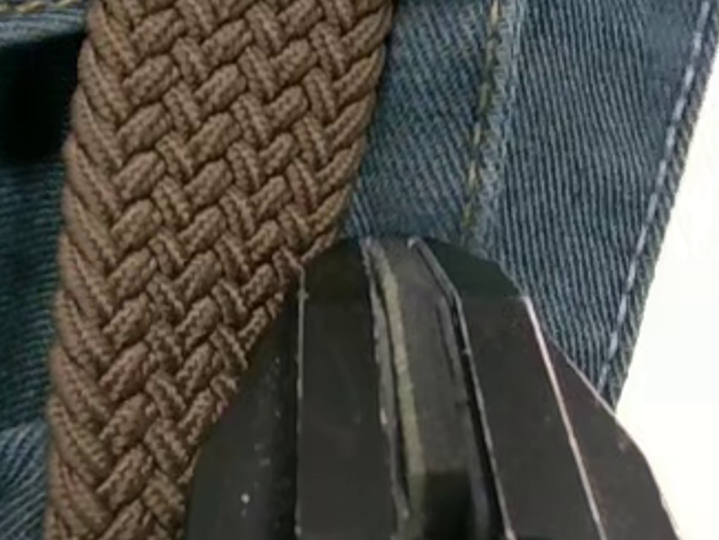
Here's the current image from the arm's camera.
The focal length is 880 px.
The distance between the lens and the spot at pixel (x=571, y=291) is 0.10 m.
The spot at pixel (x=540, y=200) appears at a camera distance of 0.10 m.
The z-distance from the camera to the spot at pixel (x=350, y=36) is 0.09 m.
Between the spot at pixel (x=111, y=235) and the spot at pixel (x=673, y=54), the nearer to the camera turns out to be the spot at pixel (x=111, y=235).
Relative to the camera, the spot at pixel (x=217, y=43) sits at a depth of 0.08 m.
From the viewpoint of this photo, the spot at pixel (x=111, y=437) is 0.08 m away.
